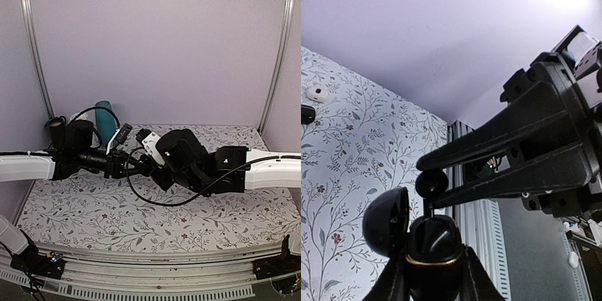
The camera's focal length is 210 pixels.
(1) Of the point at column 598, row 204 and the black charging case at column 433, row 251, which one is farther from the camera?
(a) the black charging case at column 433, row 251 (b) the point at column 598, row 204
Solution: (b) the point at column 598, row 204
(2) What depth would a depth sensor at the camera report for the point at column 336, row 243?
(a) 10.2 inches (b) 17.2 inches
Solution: (a) 10.2 inches
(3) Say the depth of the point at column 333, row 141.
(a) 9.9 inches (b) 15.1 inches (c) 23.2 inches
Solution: (b) 15.1 inches
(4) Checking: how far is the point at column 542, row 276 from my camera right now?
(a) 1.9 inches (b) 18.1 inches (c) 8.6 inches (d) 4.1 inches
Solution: (b) 18.1 inches
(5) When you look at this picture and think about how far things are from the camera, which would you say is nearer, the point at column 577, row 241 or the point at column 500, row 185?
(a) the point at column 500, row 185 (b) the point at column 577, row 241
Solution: (a) the point at column 500, row 185
